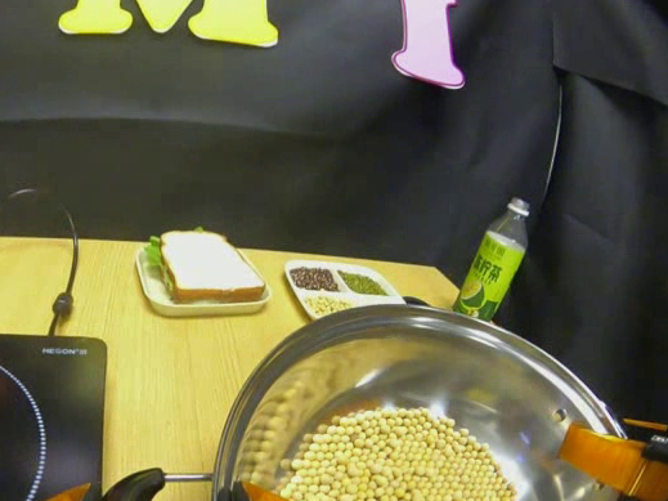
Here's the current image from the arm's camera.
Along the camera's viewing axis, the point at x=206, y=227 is 68.9 centimeters out.
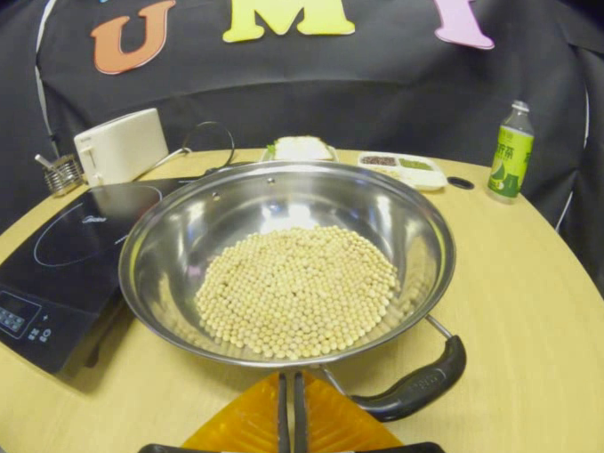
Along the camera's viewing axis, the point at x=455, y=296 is 24.9 centimeters out.
